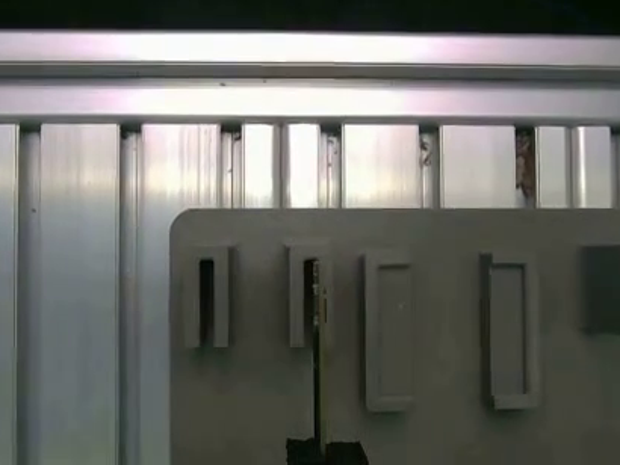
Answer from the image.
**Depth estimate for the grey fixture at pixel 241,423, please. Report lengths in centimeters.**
22.7cm

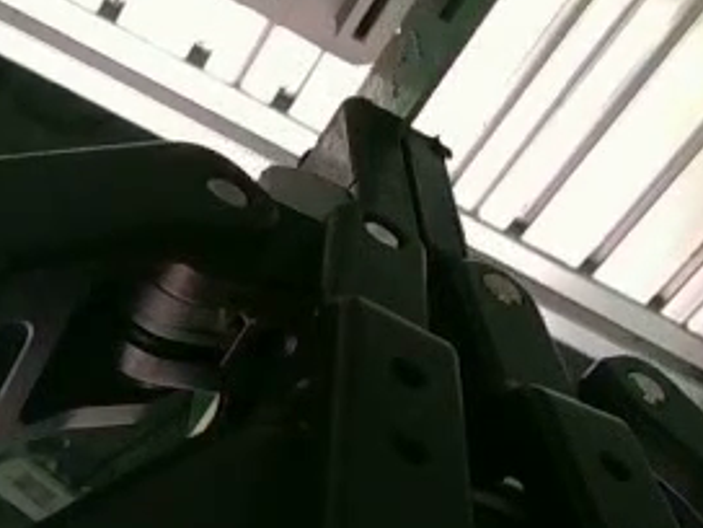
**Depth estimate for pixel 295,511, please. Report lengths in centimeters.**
8.3cm

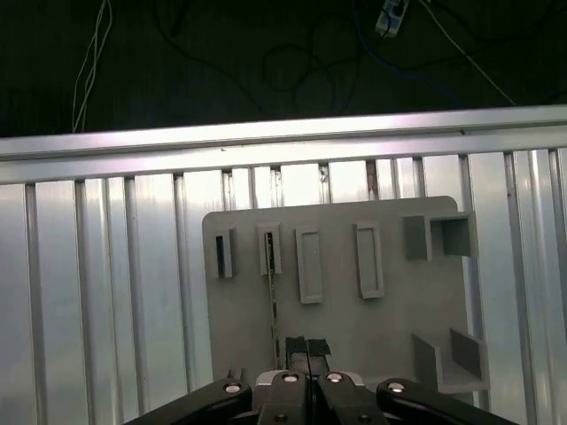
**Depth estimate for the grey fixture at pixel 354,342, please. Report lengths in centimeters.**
27.8cm

